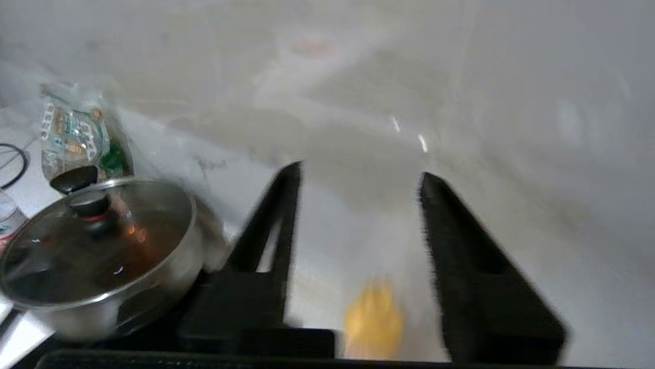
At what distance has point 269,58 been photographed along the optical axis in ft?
1.19

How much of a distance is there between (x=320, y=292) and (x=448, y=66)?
34.0cm

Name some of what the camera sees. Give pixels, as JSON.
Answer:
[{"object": "lidded steel pot", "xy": [97, 246]}, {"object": "yellow bottle cap", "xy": [374, 320]}]

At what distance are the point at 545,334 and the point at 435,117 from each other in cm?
24.7

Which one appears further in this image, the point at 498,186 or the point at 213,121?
the point at 213,121

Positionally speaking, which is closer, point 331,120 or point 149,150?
point 331,120

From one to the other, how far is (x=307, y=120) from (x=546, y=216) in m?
0.25

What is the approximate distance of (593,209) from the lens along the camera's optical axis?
0.26m

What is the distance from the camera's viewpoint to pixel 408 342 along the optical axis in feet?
1.38

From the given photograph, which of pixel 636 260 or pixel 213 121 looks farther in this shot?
pixel 213 121

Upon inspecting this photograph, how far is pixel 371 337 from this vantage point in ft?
1.41

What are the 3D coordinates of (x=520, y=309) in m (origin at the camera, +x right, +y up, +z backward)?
(0.045, -0.028, -0.077)

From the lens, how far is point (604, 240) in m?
0.27

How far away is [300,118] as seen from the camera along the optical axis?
37.6 centimetres

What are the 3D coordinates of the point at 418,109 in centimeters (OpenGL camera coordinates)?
(8.2, 7.2, -29.9)

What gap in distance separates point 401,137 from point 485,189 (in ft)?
0.29

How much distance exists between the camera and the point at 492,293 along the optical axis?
0.264ft

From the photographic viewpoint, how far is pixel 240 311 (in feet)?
0.25
